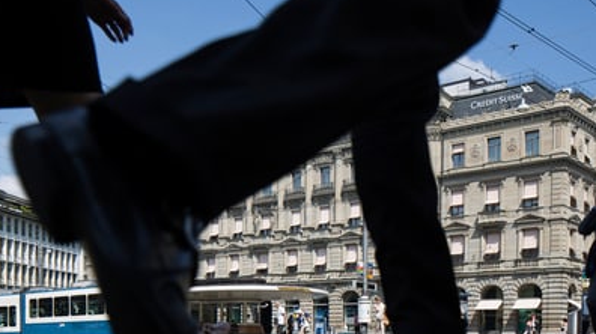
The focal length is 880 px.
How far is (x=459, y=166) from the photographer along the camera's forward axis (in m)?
56.1

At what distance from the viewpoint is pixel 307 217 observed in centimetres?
5972

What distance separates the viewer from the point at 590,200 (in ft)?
181

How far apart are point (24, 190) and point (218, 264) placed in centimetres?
6351

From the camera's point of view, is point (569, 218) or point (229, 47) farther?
point (569, 218)

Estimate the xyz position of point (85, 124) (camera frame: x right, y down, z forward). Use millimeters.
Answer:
(-270, -54, 1103)

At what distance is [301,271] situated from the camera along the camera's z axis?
60.1m

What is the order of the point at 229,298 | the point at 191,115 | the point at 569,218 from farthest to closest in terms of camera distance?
the point at 569,218 > the point at 229,298 > the point at 191,115

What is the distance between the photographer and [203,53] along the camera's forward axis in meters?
1.22

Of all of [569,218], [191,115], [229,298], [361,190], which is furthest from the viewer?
[569,218]

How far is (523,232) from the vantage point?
5306 cm

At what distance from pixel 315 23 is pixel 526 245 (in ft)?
176

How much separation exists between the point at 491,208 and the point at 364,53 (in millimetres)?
54294

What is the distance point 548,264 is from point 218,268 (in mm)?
23589

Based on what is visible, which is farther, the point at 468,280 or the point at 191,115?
the point at 468,280

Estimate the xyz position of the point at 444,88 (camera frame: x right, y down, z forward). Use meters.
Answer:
(10.20, -5.50, 62.39)

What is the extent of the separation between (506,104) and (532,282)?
11230 millimetres

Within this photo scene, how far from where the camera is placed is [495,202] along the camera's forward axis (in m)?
54.1

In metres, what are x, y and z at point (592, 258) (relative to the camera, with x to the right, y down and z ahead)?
(2.36, 0.73, 7.23)

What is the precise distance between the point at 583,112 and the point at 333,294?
19.2 m

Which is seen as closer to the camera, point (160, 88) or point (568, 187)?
point (160, 88)

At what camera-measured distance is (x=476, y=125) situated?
2185 inches

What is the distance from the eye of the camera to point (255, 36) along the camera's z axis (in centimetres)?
118
